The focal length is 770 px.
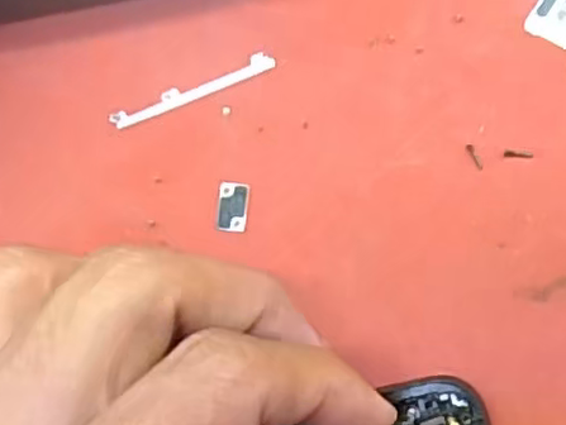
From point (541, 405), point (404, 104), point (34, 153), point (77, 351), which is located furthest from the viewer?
point (34, 153)

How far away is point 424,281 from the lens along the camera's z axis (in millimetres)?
175

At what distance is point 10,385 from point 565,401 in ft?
0.36

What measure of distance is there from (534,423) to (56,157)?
132mm

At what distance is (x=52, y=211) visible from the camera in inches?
7.84

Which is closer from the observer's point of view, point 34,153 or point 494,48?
point 494,48

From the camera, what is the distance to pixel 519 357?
16.5 centimetres

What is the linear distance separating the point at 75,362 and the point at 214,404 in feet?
0.08

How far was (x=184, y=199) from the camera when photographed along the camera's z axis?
0.639 ft

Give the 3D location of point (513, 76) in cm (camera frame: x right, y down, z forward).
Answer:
(5.4, -3.2, 17.6)

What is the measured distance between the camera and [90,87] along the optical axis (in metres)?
0.21

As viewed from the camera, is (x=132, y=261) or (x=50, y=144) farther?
(x=50, y=144)

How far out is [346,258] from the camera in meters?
0.18

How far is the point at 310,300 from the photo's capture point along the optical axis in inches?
7.12

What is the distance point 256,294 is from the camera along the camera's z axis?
0.497ft

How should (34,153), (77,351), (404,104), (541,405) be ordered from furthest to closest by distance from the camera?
(34,153) → (404,104) → (541,405) → (77,351)

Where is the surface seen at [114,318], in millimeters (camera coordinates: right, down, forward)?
(-27, 18, 130)

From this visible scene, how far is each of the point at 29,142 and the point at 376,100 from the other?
87 mm

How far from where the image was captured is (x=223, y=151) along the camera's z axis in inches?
7.65

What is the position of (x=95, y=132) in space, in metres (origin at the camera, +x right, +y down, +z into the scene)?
(-0.045, -0.019, 0.203)

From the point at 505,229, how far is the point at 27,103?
123mm

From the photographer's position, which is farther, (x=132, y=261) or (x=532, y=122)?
(x=532, y=122)

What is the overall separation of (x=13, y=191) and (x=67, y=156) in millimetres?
16
